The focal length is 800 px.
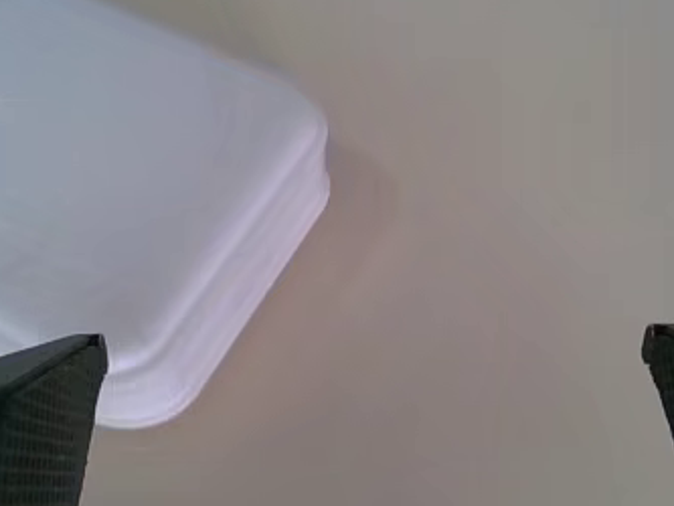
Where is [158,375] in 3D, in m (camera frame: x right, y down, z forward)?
(-0.033, 0.023, 0.147)

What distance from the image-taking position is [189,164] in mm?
161

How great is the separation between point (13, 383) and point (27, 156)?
9.9 centimetres

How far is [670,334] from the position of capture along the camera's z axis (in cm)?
9.7

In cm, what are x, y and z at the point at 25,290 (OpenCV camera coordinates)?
(-5.8, 0.7, 14.6)

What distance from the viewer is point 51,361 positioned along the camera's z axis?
85 mm

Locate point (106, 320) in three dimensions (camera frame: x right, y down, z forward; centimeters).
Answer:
(-4.1, 1.2, 14.2)

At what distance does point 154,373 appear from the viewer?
0.475ft

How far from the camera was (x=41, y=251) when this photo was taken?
150mm

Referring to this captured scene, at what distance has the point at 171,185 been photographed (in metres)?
0.16

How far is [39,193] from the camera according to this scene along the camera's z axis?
0.16 m

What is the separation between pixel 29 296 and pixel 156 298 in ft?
0.08

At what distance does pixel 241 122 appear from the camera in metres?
0.17

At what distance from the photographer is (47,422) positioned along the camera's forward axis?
0.08 m
